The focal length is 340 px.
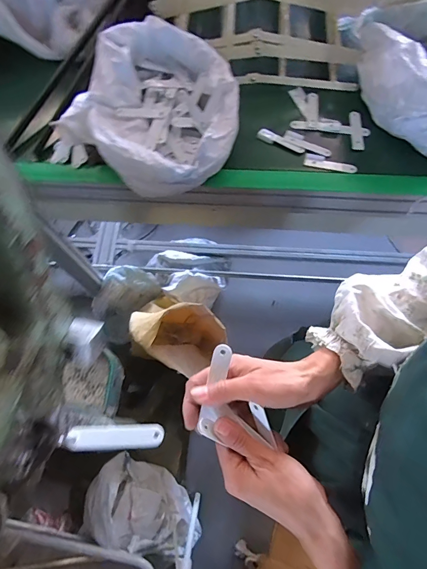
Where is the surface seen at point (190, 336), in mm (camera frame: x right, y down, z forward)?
(-76, 176, 1168)

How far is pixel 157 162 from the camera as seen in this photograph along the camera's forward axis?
0.603m

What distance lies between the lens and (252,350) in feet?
4.720

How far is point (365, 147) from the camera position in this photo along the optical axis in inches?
27.07

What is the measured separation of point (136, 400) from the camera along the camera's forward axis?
1.160 m

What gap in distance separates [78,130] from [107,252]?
2.801ft

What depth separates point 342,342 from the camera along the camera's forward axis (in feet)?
1.073

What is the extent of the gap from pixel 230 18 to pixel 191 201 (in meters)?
0.448

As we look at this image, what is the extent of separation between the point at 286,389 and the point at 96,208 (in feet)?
2.281

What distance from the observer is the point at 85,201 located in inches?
31.56

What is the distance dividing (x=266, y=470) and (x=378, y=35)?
763 millimetres

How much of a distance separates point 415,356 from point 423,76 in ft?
1.699

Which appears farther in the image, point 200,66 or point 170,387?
point 170,387

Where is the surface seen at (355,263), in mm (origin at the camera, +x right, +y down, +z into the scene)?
(561, -85, 1357)

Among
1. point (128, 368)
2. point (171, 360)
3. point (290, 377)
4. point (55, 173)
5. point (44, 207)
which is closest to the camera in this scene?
point (290, 377)

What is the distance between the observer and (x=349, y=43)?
0.807m

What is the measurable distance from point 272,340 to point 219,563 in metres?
0.771

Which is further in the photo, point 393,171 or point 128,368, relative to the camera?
point 128,368

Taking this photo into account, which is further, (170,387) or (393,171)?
(170,387)

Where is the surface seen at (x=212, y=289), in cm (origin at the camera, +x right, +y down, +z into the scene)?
(-0.3, 1.9, 133.3)

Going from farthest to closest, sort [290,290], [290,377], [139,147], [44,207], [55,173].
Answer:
[290,290] → [44,207] → [55,173] → [139,147] → [290,377]

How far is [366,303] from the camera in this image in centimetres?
33.8

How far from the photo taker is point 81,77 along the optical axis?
802mm
